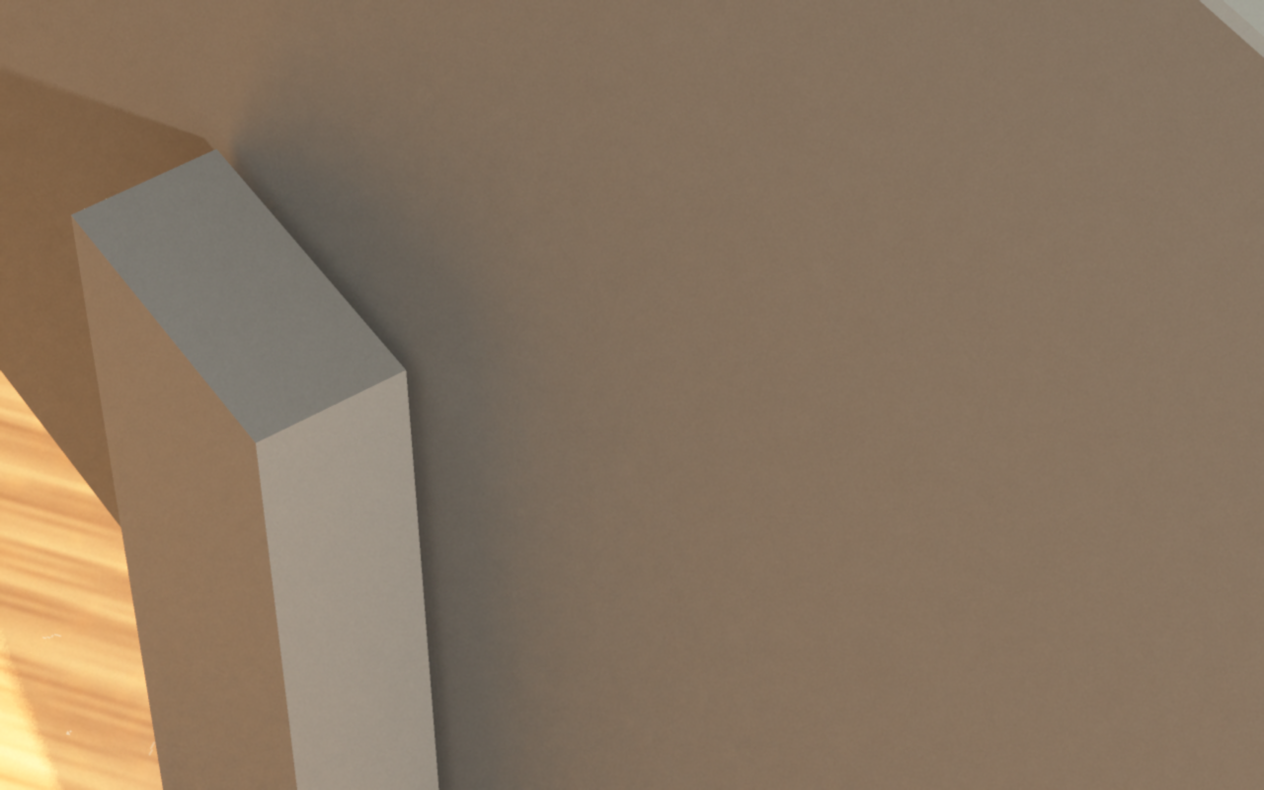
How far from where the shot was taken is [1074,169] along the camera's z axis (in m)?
0.408

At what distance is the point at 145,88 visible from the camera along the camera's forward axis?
0.653 m

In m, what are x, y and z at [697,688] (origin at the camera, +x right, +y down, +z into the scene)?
(0.009, 0.039, 0.558)

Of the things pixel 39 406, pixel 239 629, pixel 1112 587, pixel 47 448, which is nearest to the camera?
pixel 1112 587

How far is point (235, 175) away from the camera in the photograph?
2.055 ft

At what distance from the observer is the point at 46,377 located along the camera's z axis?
2.562 feet

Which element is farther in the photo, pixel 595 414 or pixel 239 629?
pixel 239 629

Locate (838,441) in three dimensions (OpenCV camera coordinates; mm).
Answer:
(24, 5, 484)

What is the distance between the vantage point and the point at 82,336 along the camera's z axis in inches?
29.41

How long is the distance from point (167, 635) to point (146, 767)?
22.9cm

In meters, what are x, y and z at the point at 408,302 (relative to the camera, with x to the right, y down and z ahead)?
(-0.032, -0.013, 0.591)

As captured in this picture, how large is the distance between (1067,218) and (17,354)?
41.2 cm

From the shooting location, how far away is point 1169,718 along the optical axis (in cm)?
44.1

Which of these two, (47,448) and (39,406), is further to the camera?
(47,448)

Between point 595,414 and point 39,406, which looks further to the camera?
point 39,406

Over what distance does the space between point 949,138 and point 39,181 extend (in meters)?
0.329

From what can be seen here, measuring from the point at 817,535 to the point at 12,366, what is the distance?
33.1cm

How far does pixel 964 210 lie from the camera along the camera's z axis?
43.2 cm

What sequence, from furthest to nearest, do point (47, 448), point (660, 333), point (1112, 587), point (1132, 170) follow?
point (47, 448), point (660, 333), point (1112, 587), point (1132, 170)

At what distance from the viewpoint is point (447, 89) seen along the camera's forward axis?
54.2 centimetres

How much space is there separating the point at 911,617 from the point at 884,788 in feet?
0.122

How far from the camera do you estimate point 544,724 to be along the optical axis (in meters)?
0.619

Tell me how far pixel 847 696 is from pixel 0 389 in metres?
0.496
